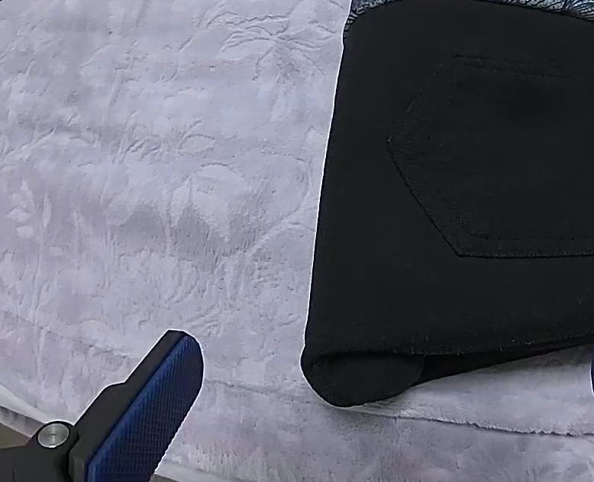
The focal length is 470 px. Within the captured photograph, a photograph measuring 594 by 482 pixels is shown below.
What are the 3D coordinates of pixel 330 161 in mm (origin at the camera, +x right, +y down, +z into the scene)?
(15, -35, 208)

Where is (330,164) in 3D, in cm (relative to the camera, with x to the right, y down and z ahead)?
(1.4, -3.4, 20.8)

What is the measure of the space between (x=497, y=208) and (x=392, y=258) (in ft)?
0.158

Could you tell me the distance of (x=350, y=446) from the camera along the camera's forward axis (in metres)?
0.233

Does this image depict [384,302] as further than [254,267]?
No

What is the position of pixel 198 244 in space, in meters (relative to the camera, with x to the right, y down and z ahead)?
(-0.061, 0.003, 0.287)

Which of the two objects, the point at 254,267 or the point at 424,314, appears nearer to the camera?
the point at 424,314

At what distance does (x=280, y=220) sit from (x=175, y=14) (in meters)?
0.194

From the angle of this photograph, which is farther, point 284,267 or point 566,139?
point 284,267

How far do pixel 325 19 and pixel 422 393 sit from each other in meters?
0.248

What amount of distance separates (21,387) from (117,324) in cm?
11.0

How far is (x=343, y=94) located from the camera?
0.215 m

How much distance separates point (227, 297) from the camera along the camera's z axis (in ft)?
0.901

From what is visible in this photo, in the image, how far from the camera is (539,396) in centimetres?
20.9

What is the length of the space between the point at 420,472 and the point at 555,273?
12.5 cm

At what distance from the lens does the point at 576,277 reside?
16.8 cm

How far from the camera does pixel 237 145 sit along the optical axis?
297 mm

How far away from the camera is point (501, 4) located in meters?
0.198

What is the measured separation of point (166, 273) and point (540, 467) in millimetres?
241

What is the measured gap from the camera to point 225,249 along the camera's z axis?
11.10 inches

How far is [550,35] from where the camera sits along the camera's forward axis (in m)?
0.191
